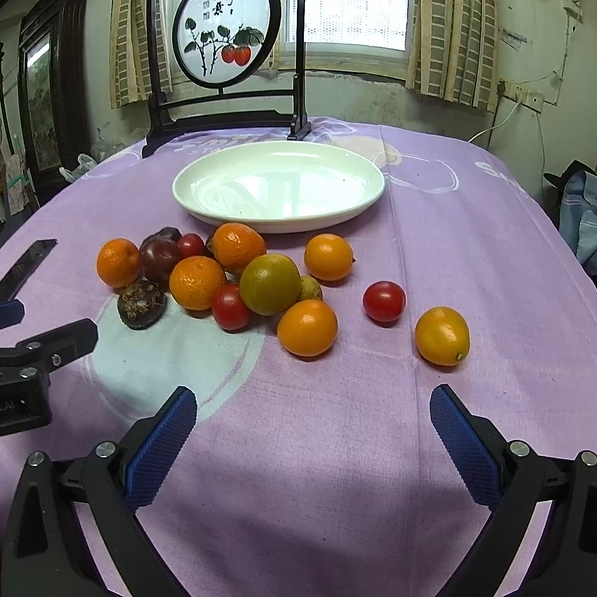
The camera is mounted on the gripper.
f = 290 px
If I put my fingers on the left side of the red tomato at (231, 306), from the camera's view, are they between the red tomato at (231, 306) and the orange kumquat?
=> No.
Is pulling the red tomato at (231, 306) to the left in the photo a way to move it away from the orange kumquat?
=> Yes.
